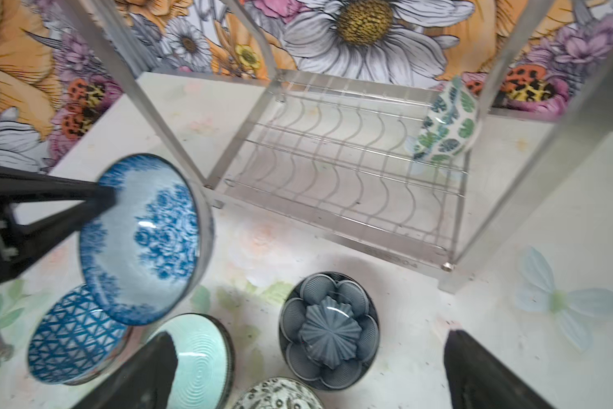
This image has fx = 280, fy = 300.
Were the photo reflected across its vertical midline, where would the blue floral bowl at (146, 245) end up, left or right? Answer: Right
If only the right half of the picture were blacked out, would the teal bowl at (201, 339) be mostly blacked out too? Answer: No
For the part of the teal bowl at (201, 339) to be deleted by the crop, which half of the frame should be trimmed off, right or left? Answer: Left
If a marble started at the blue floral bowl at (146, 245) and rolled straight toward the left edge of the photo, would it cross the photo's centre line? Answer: No
